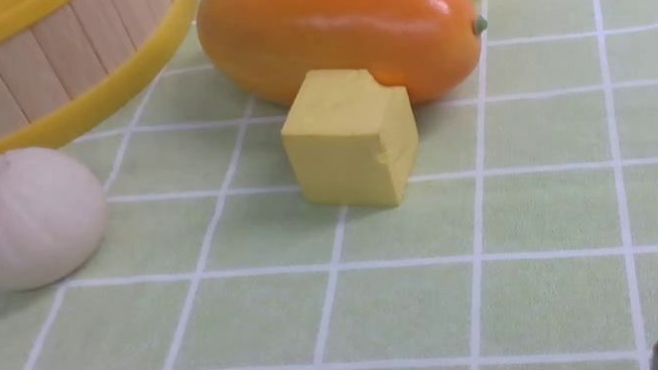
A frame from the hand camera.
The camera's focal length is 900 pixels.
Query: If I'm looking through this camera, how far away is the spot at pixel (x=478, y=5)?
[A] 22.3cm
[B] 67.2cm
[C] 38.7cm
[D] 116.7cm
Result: C
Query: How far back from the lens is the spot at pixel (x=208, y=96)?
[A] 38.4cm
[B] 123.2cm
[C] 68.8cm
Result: A
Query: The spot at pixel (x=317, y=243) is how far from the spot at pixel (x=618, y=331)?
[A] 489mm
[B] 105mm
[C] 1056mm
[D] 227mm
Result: B
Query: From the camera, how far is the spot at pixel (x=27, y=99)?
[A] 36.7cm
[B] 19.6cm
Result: A
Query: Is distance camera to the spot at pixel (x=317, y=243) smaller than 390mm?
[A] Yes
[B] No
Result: A
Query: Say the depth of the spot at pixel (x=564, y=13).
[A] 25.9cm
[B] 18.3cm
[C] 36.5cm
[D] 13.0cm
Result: C
